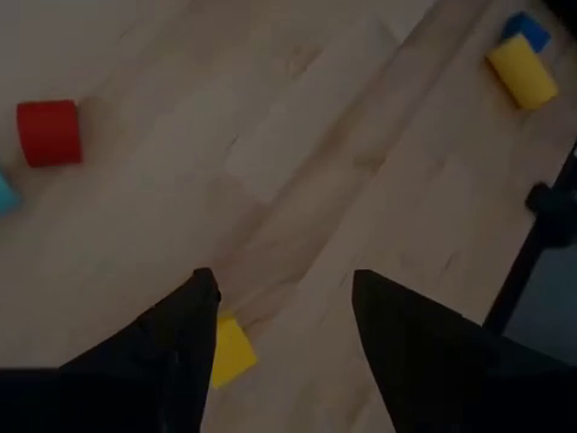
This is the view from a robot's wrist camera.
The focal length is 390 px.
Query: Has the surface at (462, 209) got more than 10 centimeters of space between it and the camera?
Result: yep
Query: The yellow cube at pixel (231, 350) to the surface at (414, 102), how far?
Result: roughly 24.9 centimeters
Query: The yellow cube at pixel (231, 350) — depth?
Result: roughly 22.1 centimeters
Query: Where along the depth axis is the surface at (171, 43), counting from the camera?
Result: roughly 26.3 centimeters
